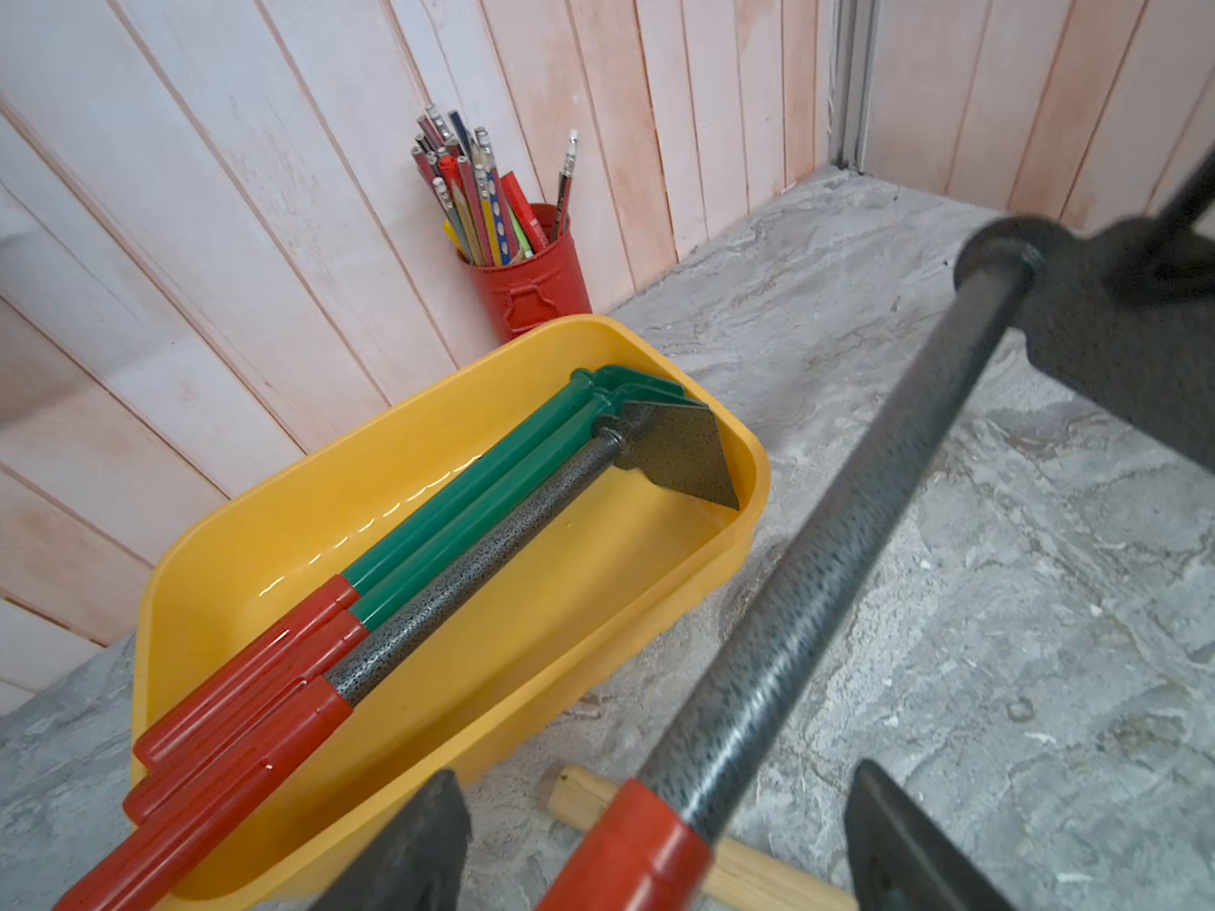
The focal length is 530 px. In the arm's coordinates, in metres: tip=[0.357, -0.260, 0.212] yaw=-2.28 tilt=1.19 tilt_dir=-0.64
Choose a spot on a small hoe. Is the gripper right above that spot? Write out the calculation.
Small hoe: at (800, 590)
Where the gripper would land: (671, 807)
Error right in the picture ~ 0.033 m
Error up in the picture ~ 0.043 m
Picture right, in the arm's axes = (cos(yaw), sin(yaw)) = (cos(-2.28), sin(-2.28)) = (-0.651, -0.759)
Picture up, in the arm's axes = (-sin(yaw), cos(yaw)) = (0.759, -0.651)
Move = error right * picture right + error up * picture up = 0.033 * (-0.651, -0.759) + 0.043 * (0.759, -0.651) = (0.011, -0.053) m
Target = tip + move = (0.357, -0.260) + (0.011, -0.053) = (0.368, -0.313) m
Distance to move = sqrt(0.011**2 + (-0.053)**2) = 0.054 m
Lined up (within 0.02 m)? 0.054 >= 0.02, so no
